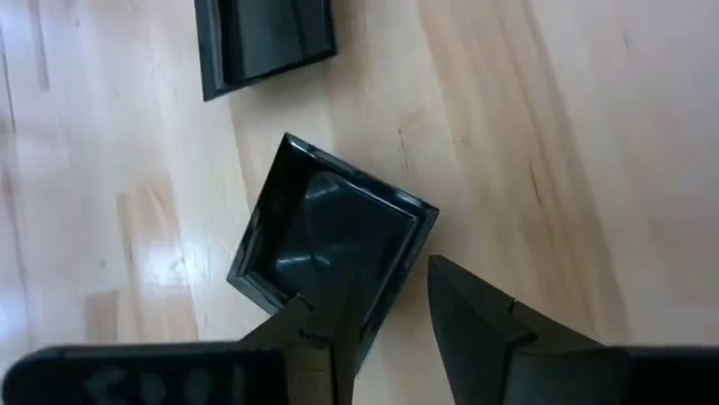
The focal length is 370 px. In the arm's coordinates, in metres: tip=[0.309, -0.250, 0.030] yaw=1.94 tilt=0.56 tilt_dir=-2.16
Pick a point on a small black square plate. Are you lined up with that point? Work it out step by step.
Small black square plate: at (333, 215)
Going straight down, the gripper lands at: (396, 269)
Gap right in the image ≈ -0.024 m
Gap up in the image ≈ 0.017 m
Image right, in the arm's axes = (cos(yaw), sin(yaw)) = (cos(1.94), sin(1.94)) = (-0.361, 0.933)
Image up, in the arm's axes = (-sin(yaw), cos(yaw)) = (-0.933, -0.361)
Move = gap right · image right + gap up · image up = -0.024 · (-0.361, 0.933) + 0.017 · (-0.933, -0.361) = (-0.007, -0.029) m
Goal = tip + move = (0.309, -0.250) + (-0.007, -0.029) = (0.302, -0.279) m
Distance to move = √((-0.007)² + (-0.029)²) = 0.030 m
Lined up (within 0.02 m)? 0.030 ≥ 0.02, so no
